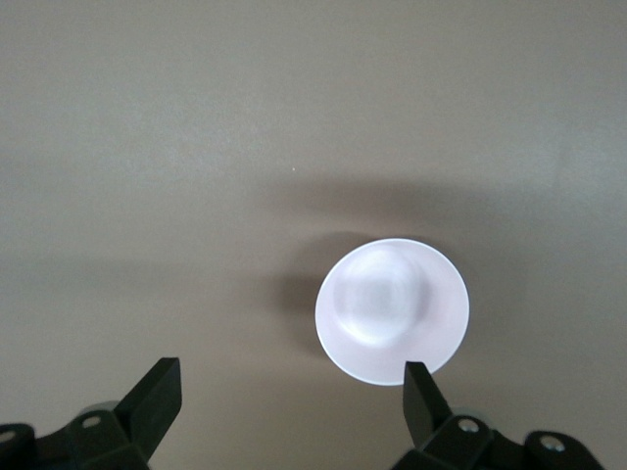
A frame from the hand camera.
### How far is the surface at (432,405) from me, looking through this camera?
about 0.117 meters

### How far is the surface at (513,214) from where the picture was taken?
about 0.327 meters

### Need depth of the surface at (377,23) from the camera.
about 0.298 meters

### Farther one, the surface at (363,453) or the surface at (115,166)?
the surface at (363,453)

